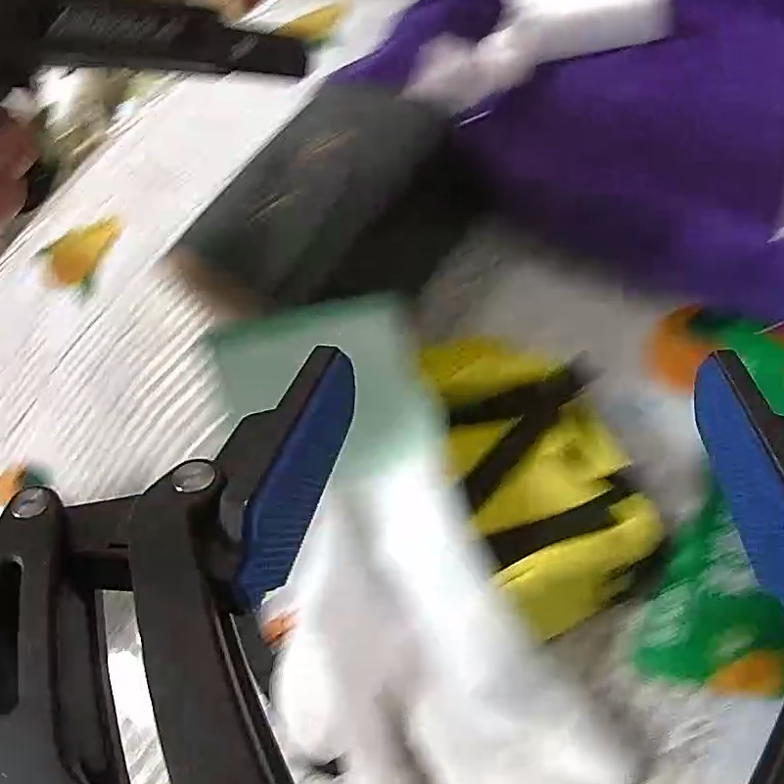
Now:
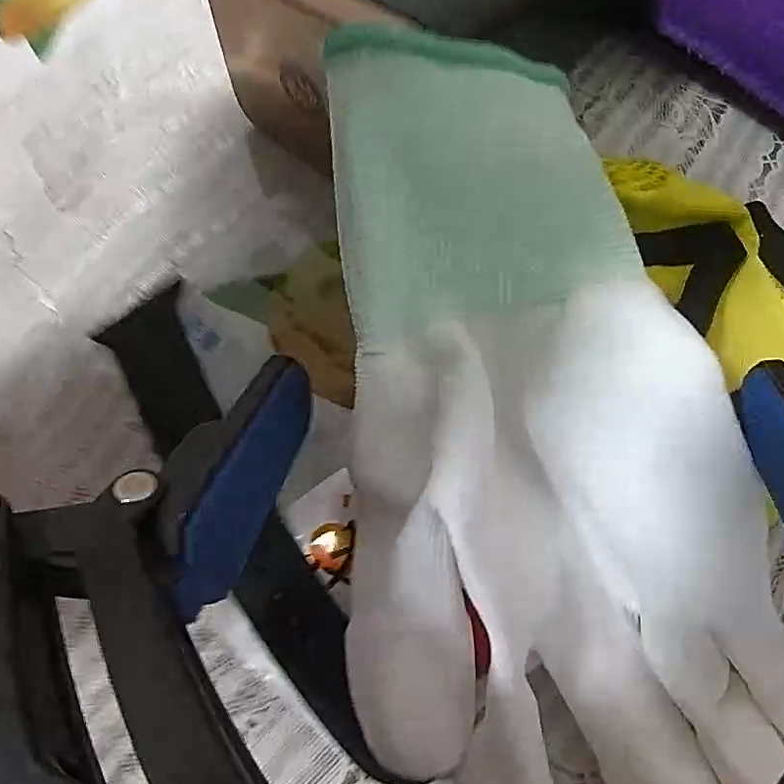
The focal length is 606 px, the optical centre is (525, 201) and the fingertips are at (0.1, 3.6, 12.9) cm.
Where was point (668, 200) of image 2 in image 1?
[483, 373]
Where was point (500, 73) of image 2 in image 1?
[325, 326]
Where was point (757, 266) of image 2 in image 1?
[570, 415]
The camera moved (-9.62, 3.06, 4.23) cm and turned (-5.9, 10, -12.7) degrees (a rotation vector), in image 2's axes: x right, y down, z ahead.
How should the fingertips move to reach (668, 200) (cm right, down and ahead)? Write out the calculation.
Match in image 1: (483, 373)
Lens distortion: small
Without the rotation = (483, 373) rotated by (5.9, -10, 12.7) degrees = (347, 287)
Shift in x = 347 - 668 = -321 px
Pixels from centre = 347 - 525 = -178 px
Depth = (focal length * move right - pixels from centre * move ahead) / shift = (606 * (-9.62) - (-178) * 4.23) / (-321) = (-5829.72 - (-752.94)) / (-321) = -5076.78 / (-321) = 15.8 cm
Right of the camera = (x - centre x) * depth / focal length = (668 - 525) * 15.8 / 606 = 3.7 cm
Down from the camera = (y - centre y) * depth / focal length = (200 - 201) * 15.8 / 606 = 0.0 cm
Offset = (right, down, depth) - fingertips = (3.7, 0.0, 15.8) - (0.1, 3.6, 12.9) = (3.6, -3.6, 2.9) cm
Would closing now pinch that exact spot? no
